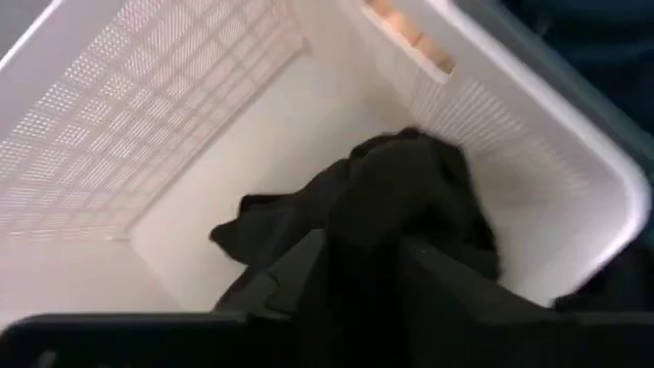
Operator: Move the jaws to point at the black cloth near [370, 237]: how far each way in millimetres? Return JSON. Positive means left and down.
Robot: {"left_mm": -2, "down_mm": -7}
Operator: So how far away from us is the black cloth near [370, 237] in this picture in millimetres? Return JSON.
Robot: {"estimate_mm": 99}
